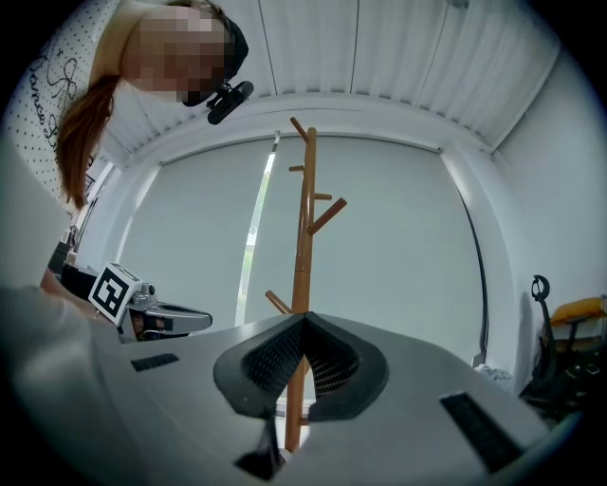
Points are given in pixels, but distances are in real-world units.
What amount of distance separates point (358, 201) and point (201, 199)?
118.7 centimetres

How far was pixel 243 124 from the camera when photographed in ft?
3.691

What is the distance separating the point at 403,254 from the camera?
2.447ft

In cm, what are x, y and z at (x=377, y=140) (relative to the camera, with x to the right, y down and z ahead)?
(69.8, -98.5, 111.8)

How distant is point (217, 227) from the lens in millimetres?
880

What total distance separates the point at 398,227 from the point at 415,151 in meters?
0.995

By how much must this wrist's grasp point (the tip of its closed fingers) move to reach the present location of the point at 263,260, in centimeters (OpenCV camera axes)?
(-22.2, 4.7, 67.5)

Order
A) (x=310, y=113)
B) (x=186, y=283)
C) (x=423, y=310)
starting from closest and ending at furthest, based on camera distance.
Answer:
(x=423, y=310), (x=186, y=283), (x=310, y=113)

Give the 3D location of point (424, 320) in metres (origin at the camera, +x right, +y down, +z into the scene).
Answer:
(0.679, 0.439, 0.611)

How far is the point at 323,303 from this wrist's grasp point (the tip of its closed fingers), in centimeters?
64.0

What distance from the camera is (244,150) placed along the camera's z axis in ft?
3.838

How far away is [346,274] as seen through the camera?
729 millimetres

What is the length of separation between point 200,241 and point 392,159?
5.344 feet

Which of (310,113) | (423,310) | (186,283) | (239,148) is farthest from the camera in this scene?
(239,148)

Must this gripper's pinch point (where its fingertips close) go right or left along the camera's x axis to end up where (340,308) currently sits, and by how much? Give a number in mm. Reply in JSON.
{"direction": "right", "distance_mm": 191}

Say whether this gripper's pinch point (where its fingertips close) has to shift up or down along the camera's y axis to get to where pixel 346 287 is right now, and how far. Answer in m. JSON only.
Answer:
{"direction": "down", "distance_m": 0.177}

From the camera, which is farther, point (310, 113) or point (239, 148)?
point (239, 148)

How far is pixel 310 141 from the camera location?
15.76 inches

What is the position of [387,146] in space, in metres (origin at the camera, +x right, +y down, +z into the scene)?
(0.780, -0.901, 1.088)

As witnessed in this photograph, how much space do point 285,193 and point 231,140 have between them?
3.229 feet

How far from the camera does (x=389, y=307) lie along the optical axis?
0.656 m

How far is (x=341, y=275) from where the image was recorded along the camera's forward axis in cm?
72.8

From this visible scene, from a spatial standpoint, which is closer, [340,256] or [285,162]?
[340,256]

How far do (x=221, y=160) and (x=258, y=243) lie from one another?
99.6 cm

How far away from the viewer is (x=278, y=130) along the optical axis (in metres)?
1.152

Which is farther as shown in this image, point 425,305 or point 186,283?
point 186,283

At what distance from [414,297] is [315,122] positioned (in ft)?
5.141
